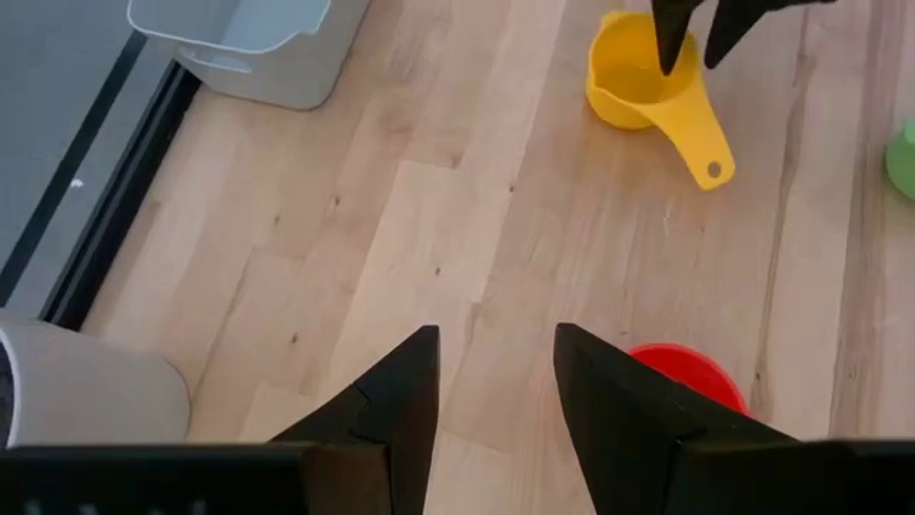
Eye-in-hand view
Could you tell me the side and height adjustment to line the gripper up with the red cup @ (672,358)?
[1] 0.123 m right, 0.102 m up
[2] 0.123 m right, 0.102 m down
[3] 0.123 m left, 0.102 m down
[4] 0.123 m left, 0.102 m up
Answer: [2] 0.123 m right, 0.102 m down
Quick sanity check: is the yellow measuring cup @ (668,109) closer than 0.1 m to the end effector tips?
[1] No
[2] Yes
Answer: [1] No
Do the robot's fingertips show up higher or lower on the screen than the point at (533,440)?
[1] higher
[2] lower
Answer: [1] higher
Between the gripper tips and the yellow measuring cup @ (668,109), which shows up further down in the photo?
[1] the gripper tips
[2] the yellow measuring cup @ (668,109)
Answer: [1] the gripper tips
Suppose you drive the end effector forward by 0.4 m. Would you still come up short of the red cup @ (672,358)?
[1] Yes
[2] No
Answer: [2] No
